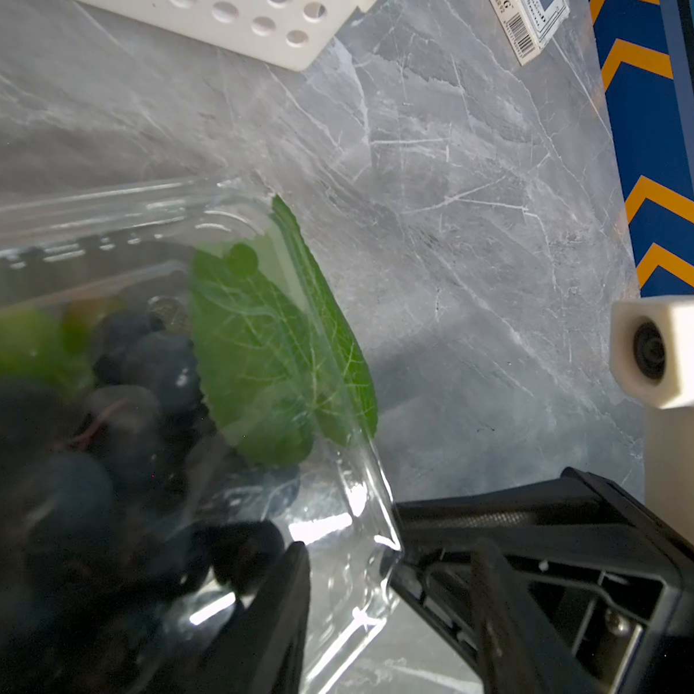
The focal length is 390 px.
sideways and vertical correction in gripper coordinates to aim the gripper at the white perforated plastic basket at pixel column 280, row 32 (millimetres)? In the tool frame, pointing the fingers straight at the white perforated plastic basket at pixel column 280, row 32 calls for a shift of 46 mm to the left and 122 mm up.
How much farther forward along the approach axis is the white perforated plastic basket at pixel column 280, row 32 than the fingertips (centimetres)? Depth-wise, along the approach, the white perforated plastic basket at pixel column 280, row 32 lies in front of the fingers by 13 cm.
